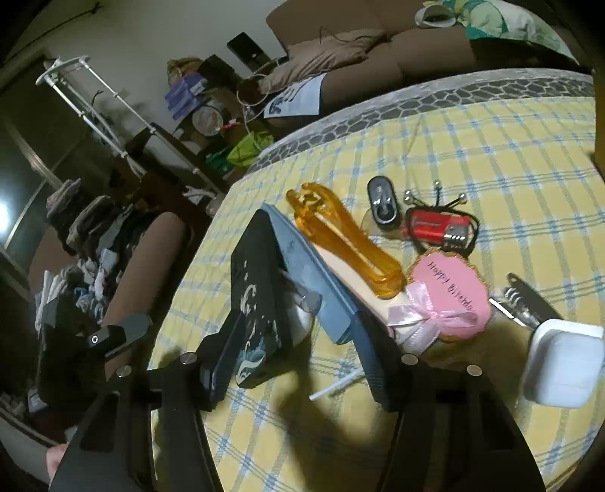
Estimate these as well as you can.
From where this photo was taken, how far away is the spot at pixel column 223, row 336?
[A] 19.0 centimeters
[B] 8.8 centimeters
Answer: B
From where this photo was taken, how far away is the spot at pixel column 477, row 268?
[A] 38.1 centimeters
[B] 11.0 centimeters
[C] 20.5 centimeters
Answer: B
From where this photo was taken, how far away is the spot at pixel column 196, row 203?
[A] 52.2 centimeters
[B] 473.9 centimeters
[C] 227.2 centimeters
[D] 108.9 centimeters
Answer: D
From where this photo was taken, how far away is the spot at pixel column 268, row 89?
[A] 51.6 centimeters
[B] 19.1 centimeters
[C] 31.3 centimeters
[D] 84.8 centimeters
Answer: D
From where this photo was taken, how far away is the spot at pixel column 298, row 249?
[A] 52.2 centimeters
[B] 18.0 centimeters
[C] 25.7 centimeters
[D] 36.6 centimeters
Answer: B
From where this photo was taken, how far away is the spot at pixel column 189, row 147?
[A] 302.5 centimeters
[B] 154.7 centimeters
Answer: B
